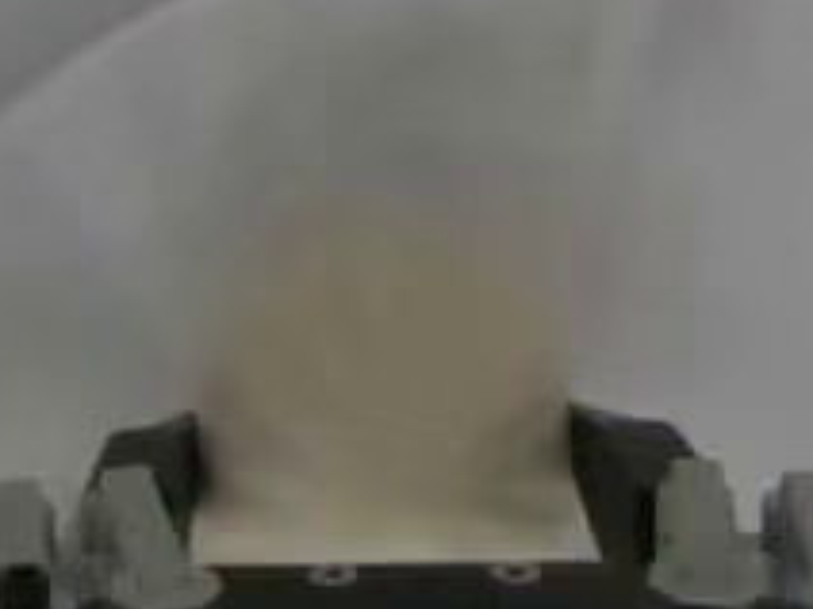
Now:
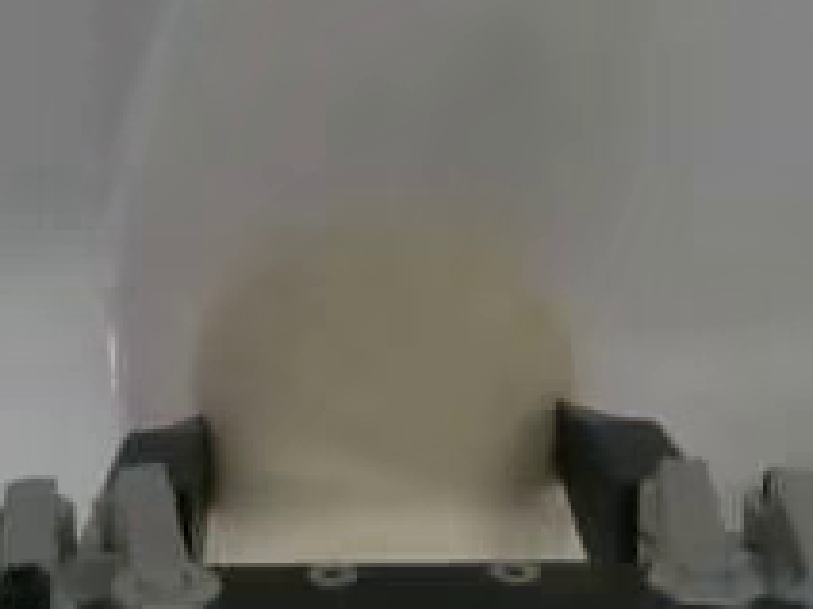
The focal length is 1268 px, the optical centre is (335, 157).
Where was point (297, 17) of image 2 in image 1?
out of view
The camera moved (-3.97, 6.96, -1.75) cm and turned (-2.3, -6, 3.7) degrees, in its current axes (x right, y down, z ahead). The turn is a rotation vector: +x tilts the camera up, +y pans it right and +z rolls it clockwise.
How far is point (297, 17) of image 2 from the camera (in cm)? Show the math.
Same point in image 1: out of view, so can't triangulate
Estimated depth ≈ 24.9 cm
